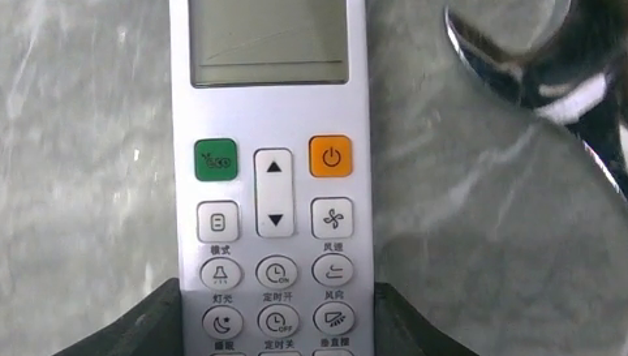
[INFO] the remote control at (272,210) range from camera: 13.0 centimetres
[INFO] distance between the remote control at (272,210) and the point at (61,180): 6.8 centimetres
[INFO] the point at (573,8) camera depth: 14.3 centimetres
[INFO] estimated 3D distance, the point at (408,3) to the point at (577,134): 5.5 centimetres
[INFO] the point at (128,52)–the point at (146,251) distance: 5.5 centimetres
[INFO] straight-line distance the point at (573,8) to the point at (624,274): 7.0 centimetres
